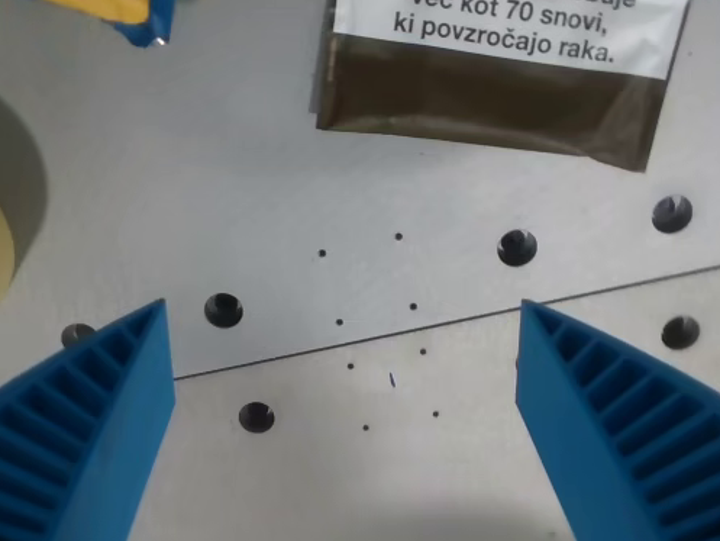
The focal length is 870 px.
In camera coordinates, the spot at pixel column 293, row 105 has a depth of 38 centimeters.
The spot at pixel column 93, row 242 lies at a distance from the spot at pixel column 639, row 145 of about 24 centimeters.
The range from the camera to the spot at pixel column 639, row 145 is 38 centimeters.
